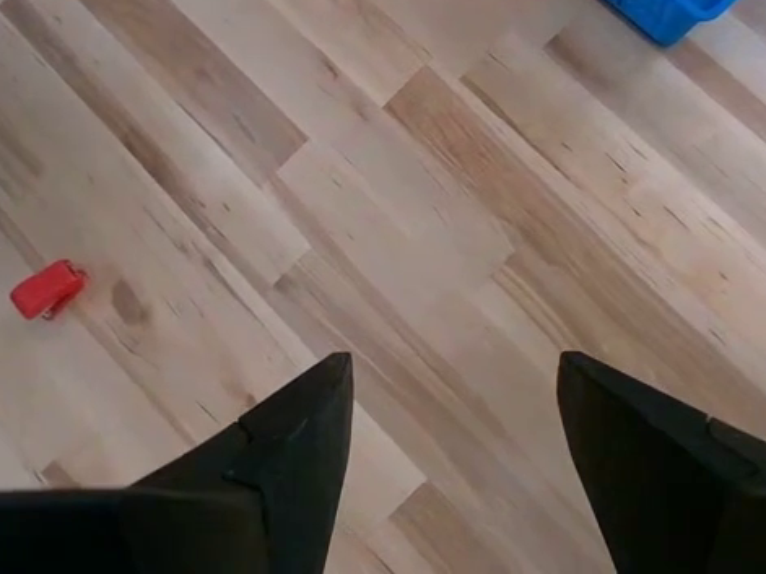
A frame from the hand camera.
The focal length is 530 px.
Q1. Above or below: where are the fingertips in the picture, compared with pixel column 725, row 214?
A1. below

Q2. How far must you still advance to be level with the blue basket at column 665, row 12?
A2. about 202 millimeters

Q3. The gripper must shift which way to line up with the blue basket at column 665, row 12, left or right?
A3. right

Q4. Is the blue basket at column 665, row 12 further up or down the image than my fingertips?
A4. up

